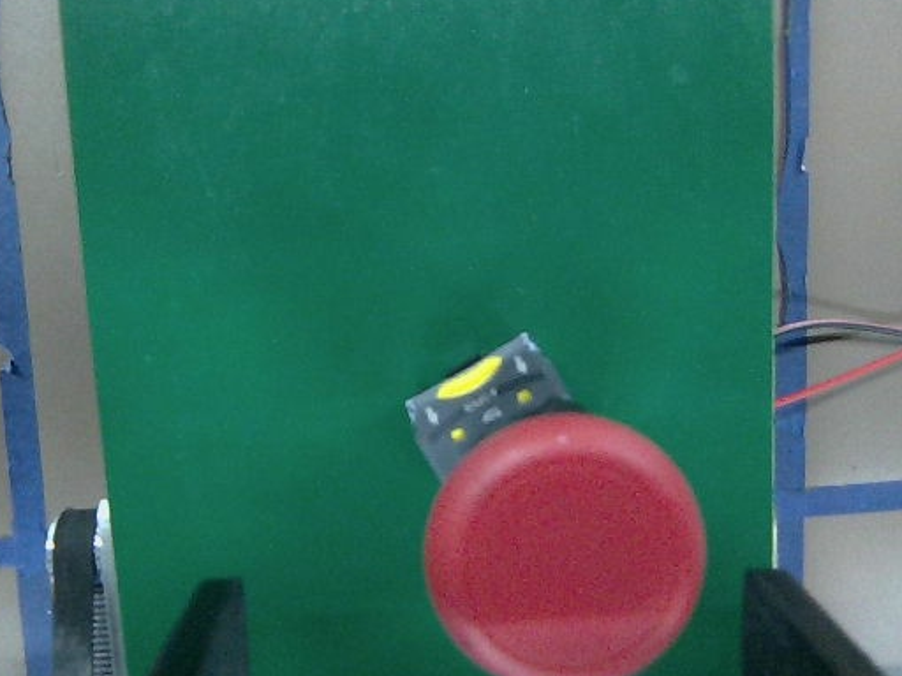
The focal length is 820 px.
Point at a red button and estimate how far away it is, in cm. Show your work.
Location: (568, 539)
Endpoints: (466, 653), (664, 455)
Apparent span = √((664 - 466)² + (653 - 455)²) = 280 px
Physical span ≈ 5.1 cm
Depth = focal length · physical span / apparent span = 820 · 5.1 / 280 = 14.9 cm
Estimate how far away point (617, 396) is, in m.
0.18
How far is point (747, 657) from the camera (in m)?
0.14
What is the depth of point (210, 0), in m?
0.17
